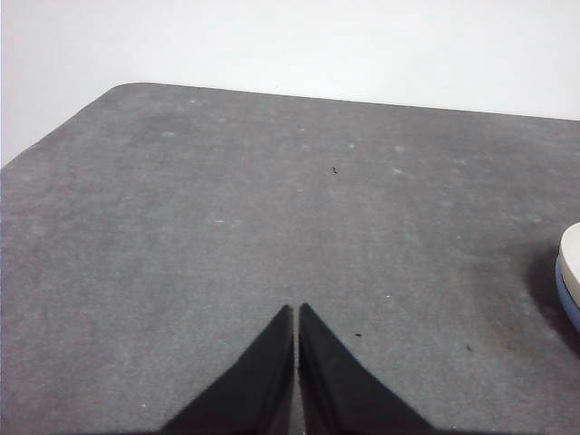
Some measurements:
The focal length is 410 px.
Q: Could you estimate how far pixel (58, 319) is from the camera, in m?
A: 0.258m
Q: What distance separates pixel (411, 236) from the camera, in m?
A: 0.374m
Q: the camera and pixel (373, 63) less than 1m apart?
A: Yes
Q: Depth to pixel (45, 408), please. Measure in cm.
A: 21.0cm
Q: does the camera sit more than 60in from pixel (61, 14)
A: No
